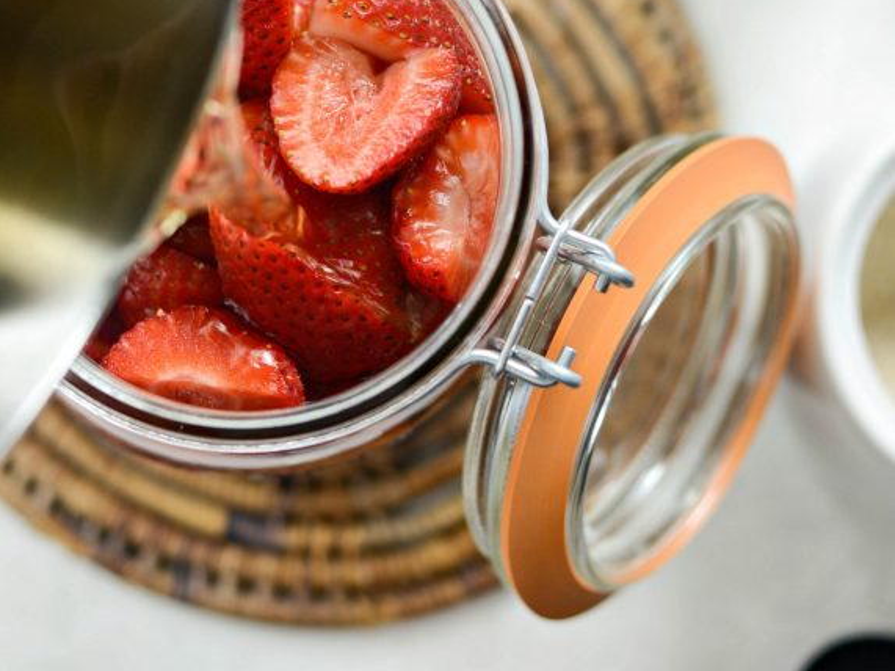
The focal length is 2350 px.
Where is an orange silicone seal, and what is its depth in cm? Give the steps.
Pixel: (594, 359)
Edge pixels: (525, 602), (735, 138)
Apparent size = √((735 - 525)² + (602 - 138)²) = 509 px
True size ≈ 10.0 cm
Distance = focal length × true size / apparent size = 2350 × 10.0 / 509 = 46.2 cm
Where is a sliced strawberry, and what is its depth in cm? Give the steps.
Pixel: (206, 362)
Edge pixels: (116, 344), (303, 384)
Apparent size = √((303 - 116)² + (384 - 344)²) = 191 px
True size ≈ 3.8 cm
Distance = focal length × true size / apparent size = 2350 × 3.8 / 191 = 46.8 cm
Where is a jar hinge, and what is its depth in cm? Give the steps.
Pixel: (554, 254)
Edge pixels: (514, 377), (588, 235)
Apparent size = √((588 - 514)² + (377 - 235)²) = 160 px
True size ≈ 3.1 cm
Distance = focal length × true size / apparent size = 2350 × 3.1 / 160 = 45.5 cm
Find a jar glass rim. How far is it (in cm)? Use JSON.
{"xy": [485, 290], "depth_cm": 46.5}
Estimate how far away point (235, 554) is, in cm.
56.4
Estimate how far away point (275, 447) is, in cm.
46.1
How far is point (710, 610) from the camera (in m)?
0.583
